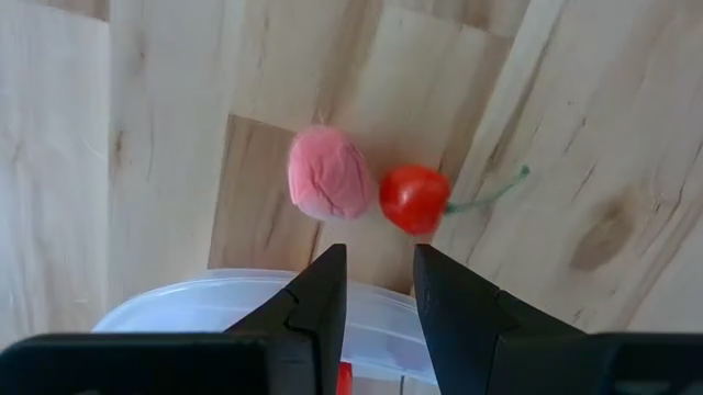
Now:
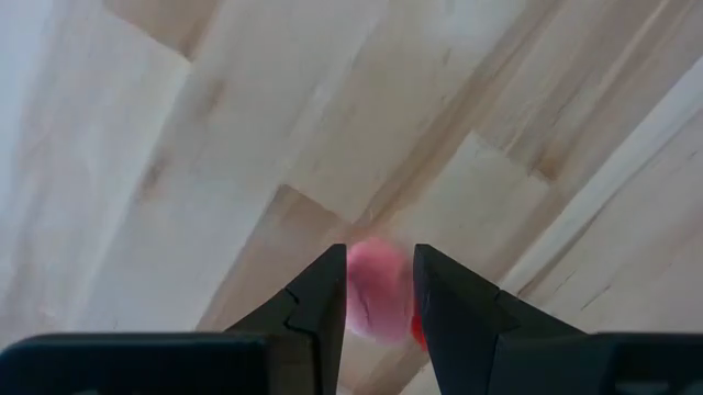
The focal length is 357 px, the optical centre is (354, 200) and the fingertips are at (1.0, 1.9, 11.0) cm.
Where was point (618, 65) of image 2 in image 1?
out of view
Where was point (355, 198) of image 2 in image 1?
[300, 107]
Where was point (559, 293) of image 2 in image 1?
[536, 140]
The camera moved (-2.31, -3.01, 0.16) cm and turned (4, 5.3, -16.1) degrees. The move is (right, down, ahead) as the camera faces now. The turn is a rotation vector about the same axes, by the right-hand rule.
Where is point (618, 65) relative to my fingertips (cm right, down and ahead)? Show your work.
In image 1: out of view, so can't triangulate
Estimated depth ≈ 11.0 cm
Right of the camera ≈ 8.3 cm
Down from the camera ≈ -4.2 cm
Offset = (right, down, depth) - fingertips = (8.3, -4.2, 11.0) - (1.0, 1.9, 11.0) = (7.3, -6.1, 0.0) cm
If I closed now, would that point be between the fingertips? no
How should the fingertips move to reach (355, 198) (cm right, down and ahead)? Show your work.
In image 1: (300, 107)
Lens distortion: small
Without the rotation = (300, 107) rotated by (-4, -5.3, 16.1) degrees = (292, 116)
Parallax in y = 116 - 198 = -82 px
Pixels from centre = 116 - 200 = -84 px
Depth = (focal length · move down - pixels from centre · move ahead) / parallax = (357 · (-3.01) - (-84) · 0.16) / (-82) = (-1074.57 - (-13.44)) / (-82) = -1061.13 / (-82) = 12.9 cm
Right of the camera = (x - centre x) · depth / focal length = (355 - 354) · 12.9 / 357 = 0.0 cm
Down from the camera = (y - centre y) · depth / focal length = (198 - 200) · 12.9 / 357 = -0.1 cm
Offset = (right, down, depth) - fingertips = (0.0, -0.1, 12.9) - (1.0, 1.9, 11.0) = (-1.0, -2.0, 1.9) cm
If I closed now, would that point be between the fingertips? no
